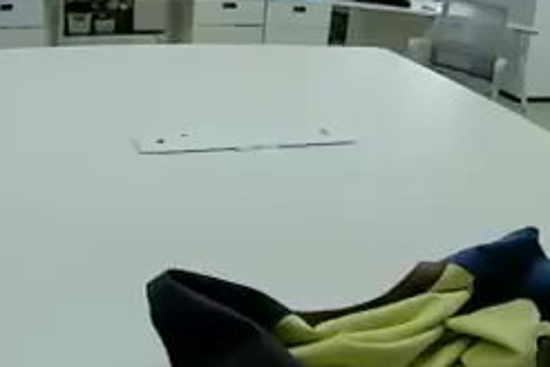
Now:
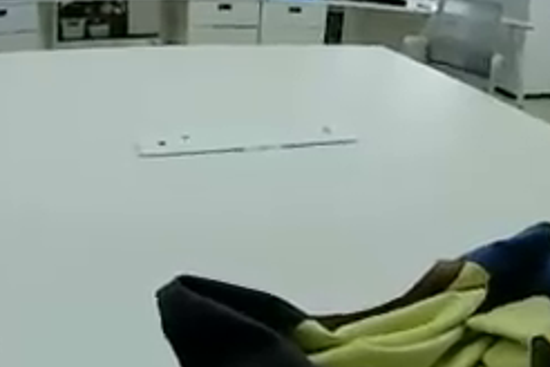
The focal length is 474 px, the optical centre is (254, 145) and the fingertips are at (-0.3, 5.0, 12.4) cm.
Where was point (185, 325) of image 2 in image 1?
[173, 318]
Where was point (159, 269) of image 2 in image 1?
[152, 264]
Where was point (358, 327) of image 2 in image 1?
[339, 324]
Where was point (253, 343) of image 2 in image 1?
[237, 336]
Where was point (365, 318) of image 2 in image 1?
[346, 315]
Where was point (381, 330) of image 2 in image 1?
[361, 326]
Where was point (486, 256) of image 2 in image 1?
[468, 259]
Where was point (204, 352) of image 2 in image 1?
[191, 343]
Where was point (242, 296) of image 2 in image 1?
[229, 291]
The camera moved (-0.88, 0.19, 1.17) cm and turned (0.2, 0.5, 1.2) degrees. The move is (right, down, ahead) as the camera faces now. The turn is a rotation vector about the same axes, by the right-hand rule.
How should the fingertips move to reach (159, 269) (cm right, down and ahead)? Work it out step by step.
Match in image 1: (152, 264)
Lens distortion: small
Corrected for the turn = (152, 264) rotated by (-0.2, -0.5, -1.2) degrees = (150, 268)
Shift in x = 150 - 159 = -9 px, too small to triangulate
Depth: about 36.0 cm
Right of the camera: about -7.5 cm
Down from the camera: about 9.8 cm
From the fingertips = (right, down, depth) - fingertips = (-7.5, 9.8, 36.0) - (-0.3, 5.0, 12.4) = (-7.2, 4.8, 23.6) cm
Between the fingers? no
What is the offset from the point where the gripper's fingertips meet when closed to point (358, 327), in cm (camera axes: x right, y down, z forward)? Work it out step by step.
Match in image 1: (339, 324)
Lens distortion: too large to triangulate
Depth: about 24.9 cm
Right of the camera: about 5.9 cm
Down from the camera: about 10.3 cm
From the fingertips = (right, down, depth) - fingertips = (5.9, 10.3, 24.9) - (-0.3, 5.0, 12.4) = (6.2, 5.3, 12.5) cm
Between the fingers? no
